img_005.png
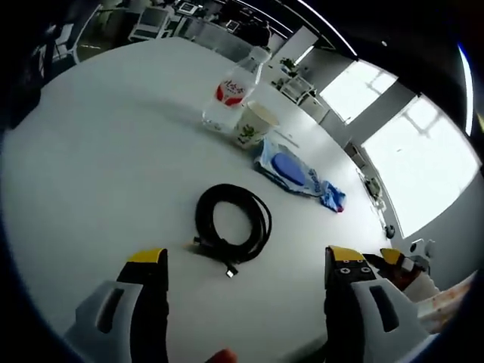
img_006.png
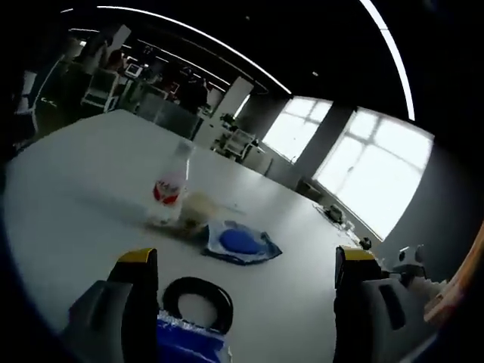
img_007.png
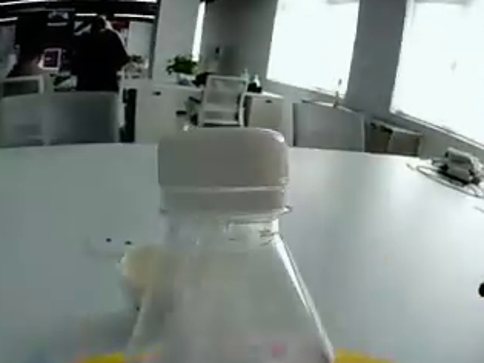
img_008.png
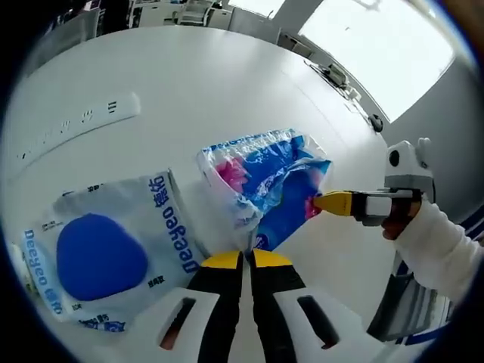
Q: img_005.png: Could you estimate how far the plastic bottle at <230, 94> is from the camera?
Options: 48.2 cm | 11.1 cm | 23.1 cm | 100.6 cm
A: 23.1 cm
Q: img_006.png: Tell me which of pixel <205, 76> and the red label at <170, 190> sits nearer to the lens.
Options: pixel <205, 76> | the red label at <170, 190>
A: the red label at <170, 190>
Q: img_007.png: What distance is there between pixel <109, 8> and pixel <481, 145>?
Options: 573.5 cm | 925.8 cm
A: 573.5 cm
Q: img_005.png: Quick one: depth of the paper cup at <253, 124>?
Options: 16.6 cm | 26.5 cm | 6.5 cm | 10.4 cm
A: 26.5 cm
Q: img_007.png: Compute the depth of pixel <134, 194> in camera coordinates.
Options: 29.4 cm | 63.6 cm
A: 63.6 cm
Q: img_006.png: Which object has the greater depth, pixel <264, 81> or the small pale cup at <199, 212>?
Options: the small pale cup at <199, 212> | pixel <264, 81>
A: pixel <264, 81>
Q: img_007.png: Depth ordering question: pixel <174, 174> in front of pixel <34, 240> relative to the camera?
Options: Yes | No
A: Yes
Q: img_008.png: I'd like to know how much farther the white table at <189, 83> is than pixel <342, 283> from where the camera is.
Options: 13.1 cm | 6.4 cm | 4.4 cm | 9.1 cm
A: 4.4 cm
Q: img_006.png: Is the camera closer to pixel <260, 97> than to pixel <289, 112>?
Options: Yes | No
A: No
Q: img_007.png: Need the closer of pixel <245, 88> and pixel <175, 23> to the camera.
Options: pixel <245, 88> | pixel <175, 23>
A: pixel <245, 88>
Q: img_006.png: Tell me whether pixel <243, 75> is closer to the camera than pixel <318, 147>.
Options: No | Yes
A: No
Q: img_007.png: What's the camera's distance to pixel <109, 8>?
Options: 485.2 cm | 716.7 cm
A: 485.2 cm
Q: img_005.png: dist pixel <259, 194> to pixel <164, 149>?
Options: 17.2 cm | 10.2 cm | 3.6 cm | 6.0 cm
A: 17.2 cm
